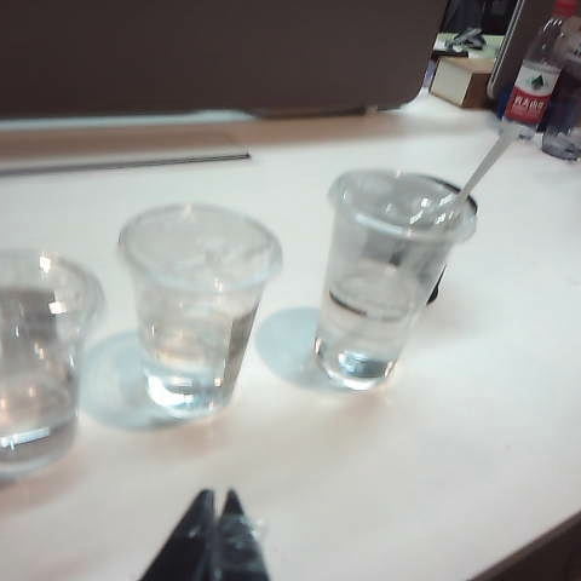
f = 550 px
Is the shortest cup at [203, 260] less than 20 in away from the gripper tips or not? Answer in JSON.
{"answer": true}
